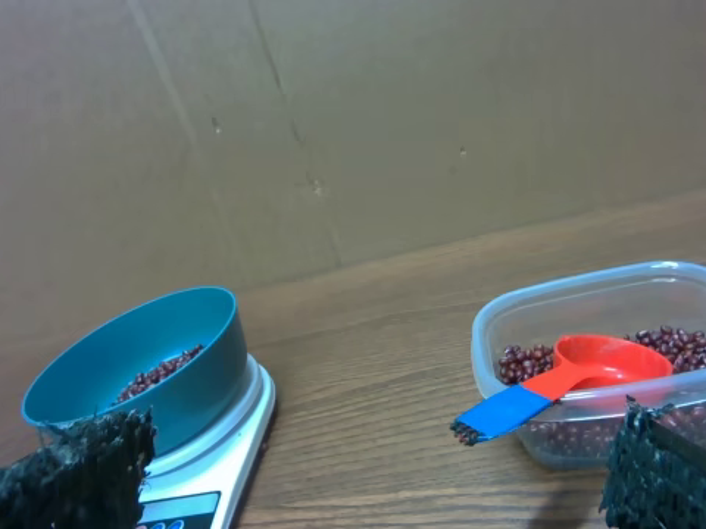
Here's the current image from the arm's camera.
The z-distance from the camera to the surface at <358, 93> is 22 inches.
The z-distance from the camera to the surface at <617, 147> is 21 inches.
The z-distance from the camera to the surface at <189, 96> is 24 inches.
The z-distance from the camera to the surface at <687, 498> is 3 inches.
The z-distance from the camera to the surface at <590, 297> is 13 inches.
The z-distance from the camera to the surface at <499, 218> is 24 inches.
